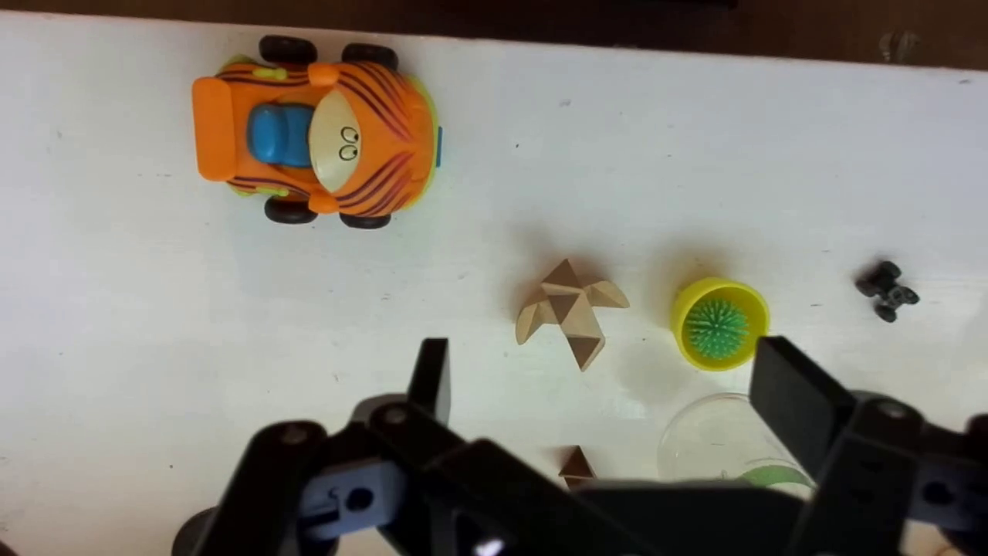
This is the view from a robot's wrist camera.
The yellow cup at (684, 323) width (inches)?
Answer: 2.2 inches
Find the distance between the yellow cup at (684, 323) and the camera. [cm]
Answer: 34.9 centimetres
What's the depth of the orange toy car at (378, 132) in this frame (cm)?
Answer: 27.3 centimetres
